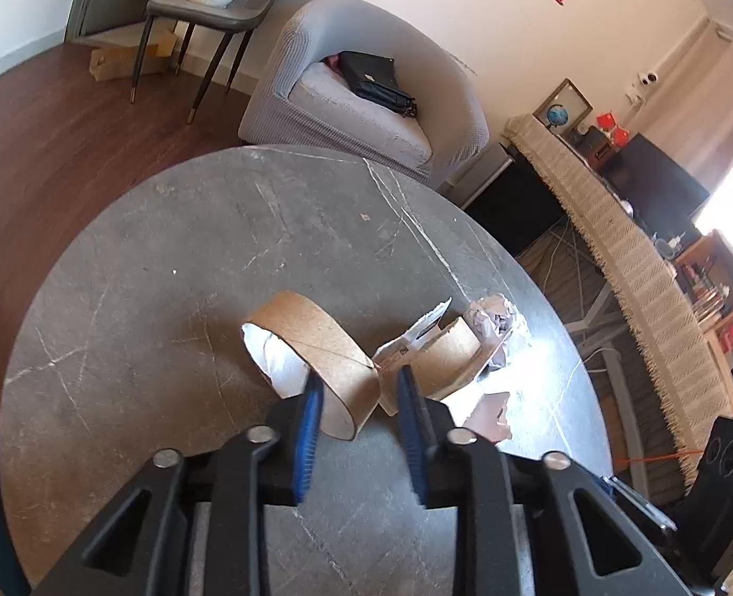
Q: Tell me the distance between the camera and the crumpled paper ball at x=493, y=315.
(1) 19.8 centimetres
(2) 7.8 centimetres
(3) 4.9 centimetres
(4) 12.4 centimetres
A: 1
Q: Not the pixel distance, the real one: how far is the crumpled paper ball at x=493, y=315 from the round grey marble table at x=164, y=269?
(1) 39.8 centimetres
(2) 83.6 centimetres
(3) 175.7 centimetres
(4) 18.9 centimetres
A: 4
Q: distance the brown cardboard tape core at x=305, y=336 and the torn scrap at x=493, y=412
(1) 12.7 centimetres
(2) 6.9 centimetres
A: 1
Q: How far from the surface at x=181, y=247 is the surface at x=124, y=265?
(1) 3.1 centimetres
(2) 1.9 centimetres
A: 1
Q: Distance of the surface at x=302, y=100 relative to the surface at x=128, y=342?
(1) 90.1 centimetres
(2) 63.9 centimetres
A: 1
Q: Estimate the distance that separates the surface at x=194, y=315 and the surface at x=429, y=102.
(1) 119.5 centimetres
(2) 71.4 centimetres
A: 1
